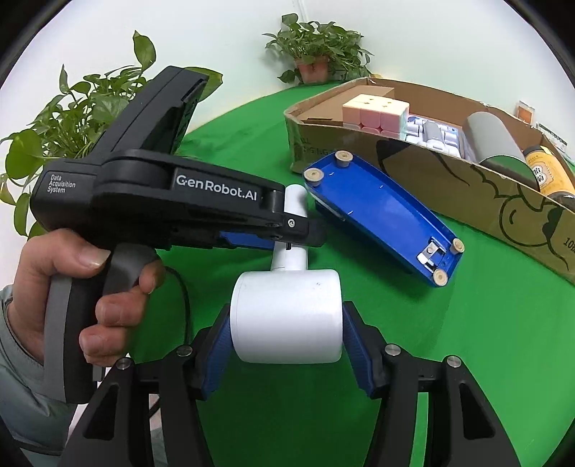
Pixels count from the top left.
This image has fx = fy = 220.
Which of these two is further from the camera: the surface at (x=260, y=393), the overturned blue stapler at pixel (x=380, y=215)?
A. the surface at (x=260, y=393)
B. the overturned blue stapler at pixel (x=380, y=215)
B. the overturned blue stapler at pixel (x=380, y=215)
The white hair dryer at pixel (x=285, y=316) or the pastel cube at pixel (x=376, y=111): which one is farther away from the camera?
A. the white hair dryer
B. the pastel cube
B. the pastel cube
From the camera, how far is the cardboard box at pixel (x=449, y=172)?
A. 1.4 centimeters
B. 6.6 centimeters
C. 3.0 centimeters
D. 14.4 centimeters
D. 14.4 centimeters
how far away is the surface at (x=225, y=123) from the camera in this shot
A. 27.9 centimeters
B. 58.2 centimeters
C. 121.2 centimeters
D. 252.6 centimeters
B. 58.2 centimeters
